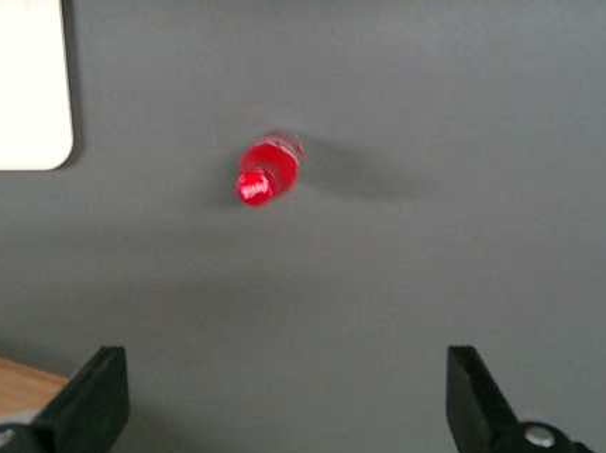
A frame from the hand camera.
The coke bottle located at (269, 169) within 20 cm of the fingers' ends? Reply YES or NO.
NO
